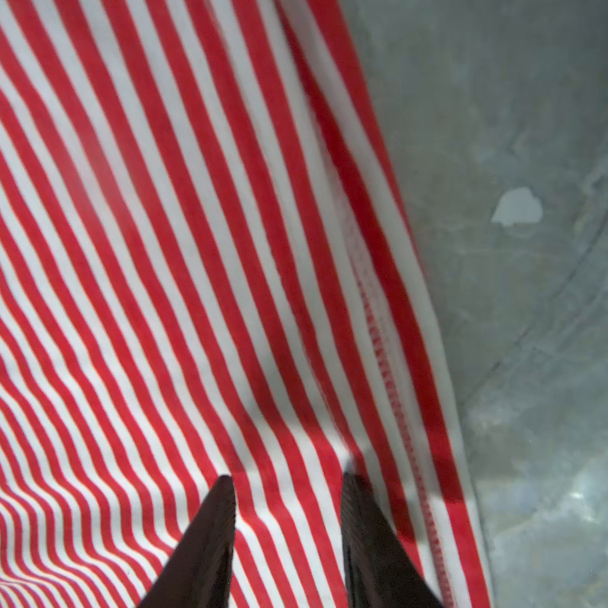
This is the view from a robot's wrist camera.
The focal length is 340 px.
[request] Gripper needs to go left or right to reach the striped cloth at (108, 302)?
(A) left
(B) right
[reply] (A) left
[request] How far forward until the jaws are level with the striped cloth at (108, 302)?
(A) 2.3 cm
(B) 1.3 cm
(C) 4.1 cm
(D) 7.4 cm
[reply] (A) 2.3 cm
